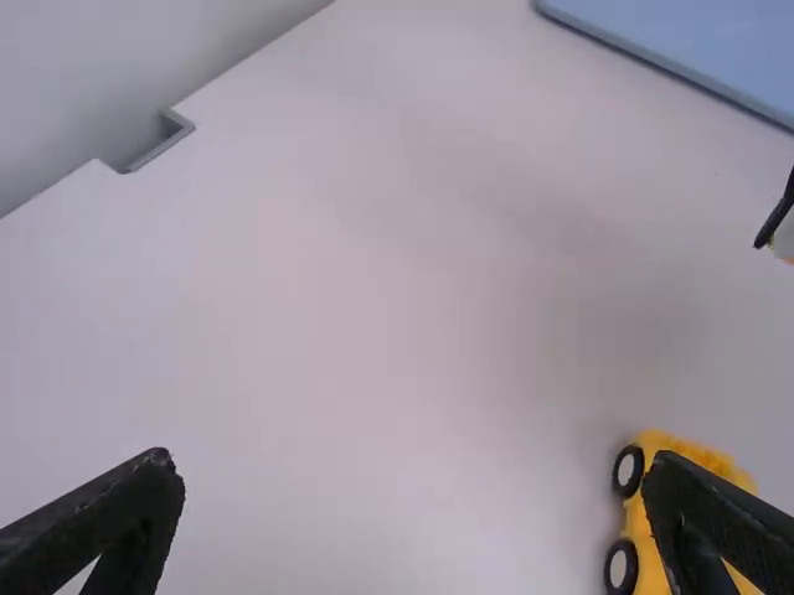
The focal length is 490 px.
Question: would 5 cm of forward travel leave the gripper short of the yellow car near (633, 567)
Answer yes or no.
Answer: yes

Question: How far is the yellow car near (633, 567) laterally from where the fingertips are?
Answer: 10.4 cm to the right

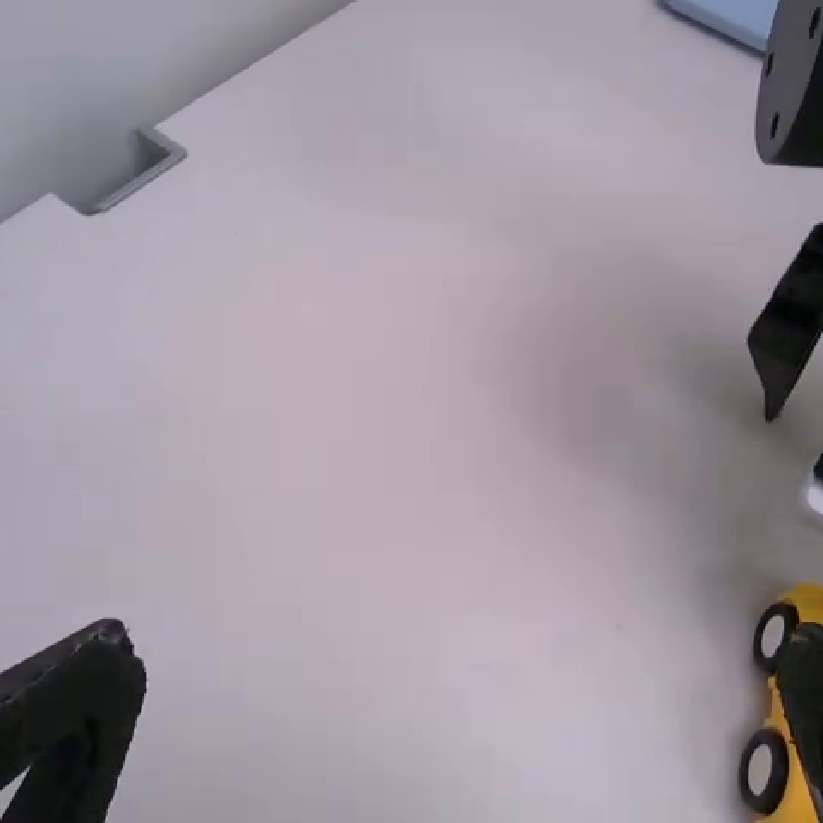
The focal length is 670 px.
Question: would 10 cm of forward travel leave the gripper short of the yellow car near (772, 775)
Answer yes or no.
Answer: no

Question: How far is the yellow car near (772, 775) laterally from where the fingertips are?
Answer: 10.8 cm to the right

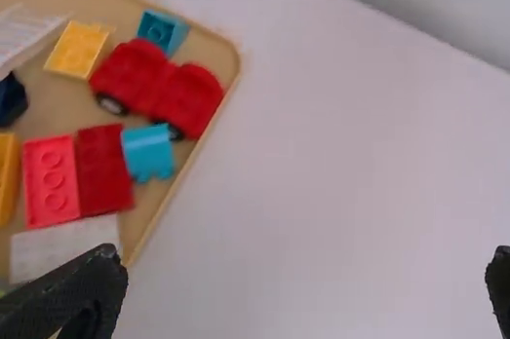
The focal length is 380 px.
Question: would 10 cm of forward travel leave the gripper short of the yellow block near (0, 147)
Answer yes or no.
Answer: yes

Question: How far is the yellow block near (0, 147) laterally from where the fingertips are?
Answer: 20.9 cm to the left

